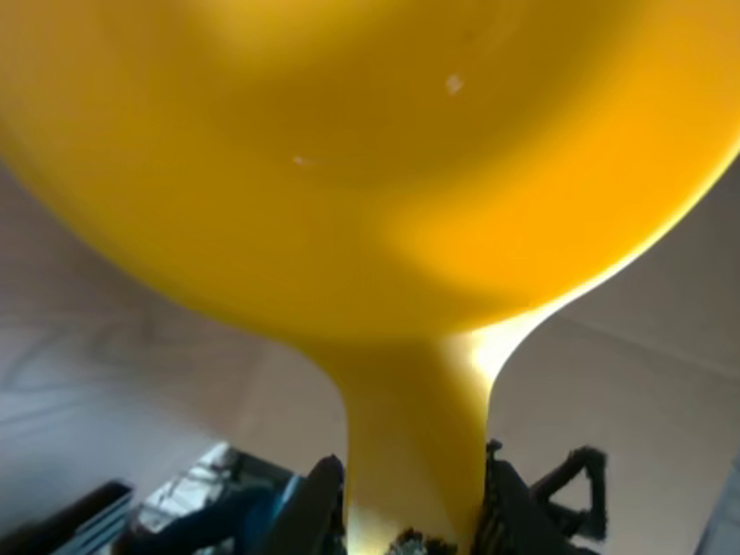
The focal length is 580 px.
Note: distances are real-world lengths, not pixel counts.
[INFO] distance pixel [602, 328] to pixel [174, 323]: 607 mm
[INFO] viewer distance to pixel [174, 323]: 662 mm
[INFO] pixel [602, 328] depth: 858 mm
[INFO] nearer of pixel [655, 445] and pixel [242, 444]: pixel [655, 445]
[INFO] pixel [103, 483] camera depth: 634 mm
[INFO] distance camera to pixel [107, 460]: 623 mm
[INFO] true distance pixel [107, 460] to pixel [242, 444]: 376 mm
